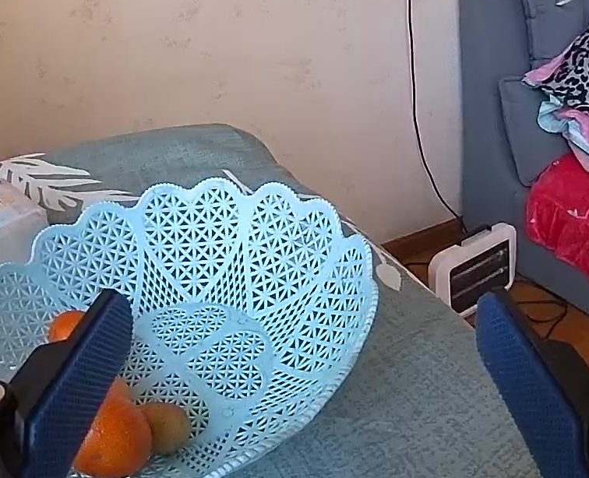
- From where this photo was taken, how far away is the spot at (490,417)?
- 191 mm
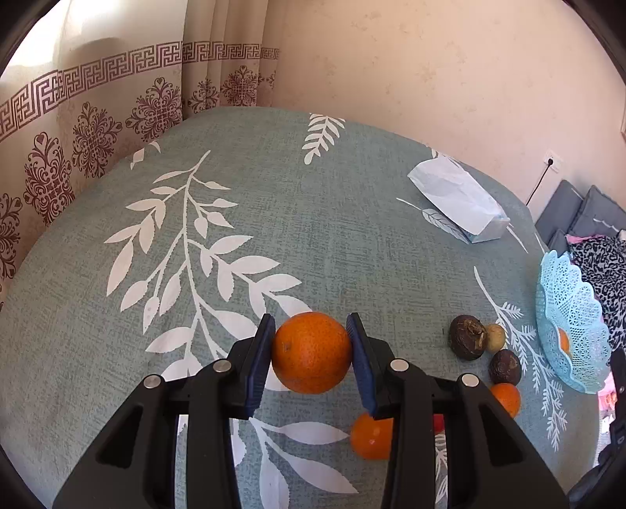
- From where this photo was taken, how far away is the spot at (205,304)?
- 161 mm
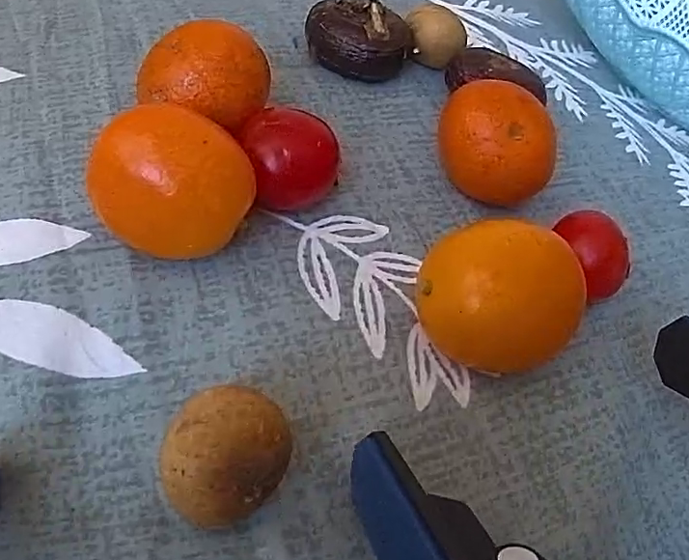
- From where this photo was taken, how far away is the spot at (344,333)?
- 148 mm
